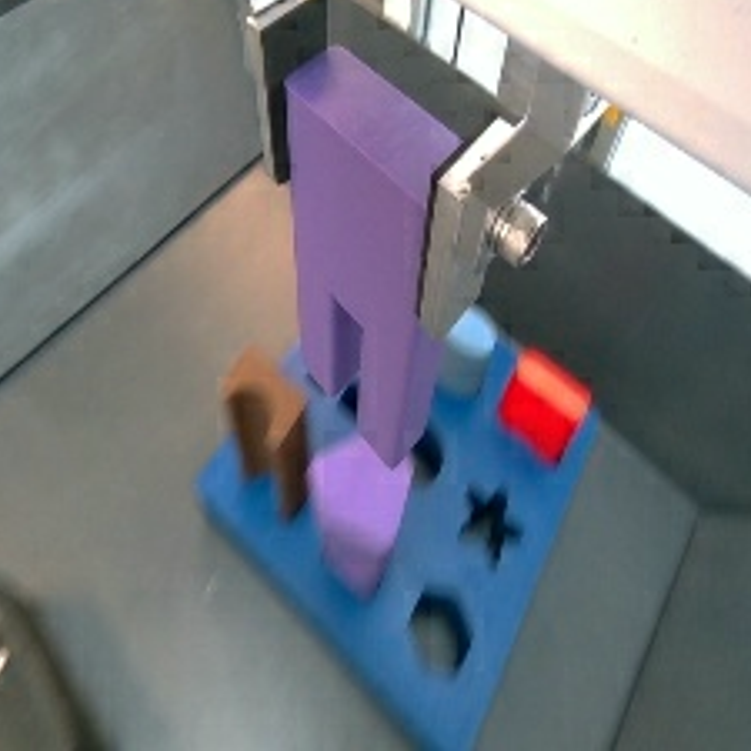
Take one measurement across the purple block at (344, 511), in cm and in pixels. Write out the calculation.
Real size ≈ 4.7 cm
Opposite edges: (313, 501), (398, 529)
Apparent size = sqrt((398 - 313)^2 + (529 - 501)^2) = 89 px
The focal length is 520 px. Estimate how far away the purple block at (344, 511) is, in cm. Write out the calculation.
Depth = focal length * real size / apparent size = 520 * 4.7 / 89 = 27.5 cm
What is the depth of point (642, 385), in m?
0.434
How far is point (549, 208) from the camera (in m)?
0.439
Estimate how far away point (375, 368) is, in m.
0.162
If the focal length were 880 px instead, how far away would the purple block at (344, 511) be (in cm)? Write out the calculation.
Depth = focal length * real size / apparent size = 880 * 4.7 / 89 = 46.5 cm
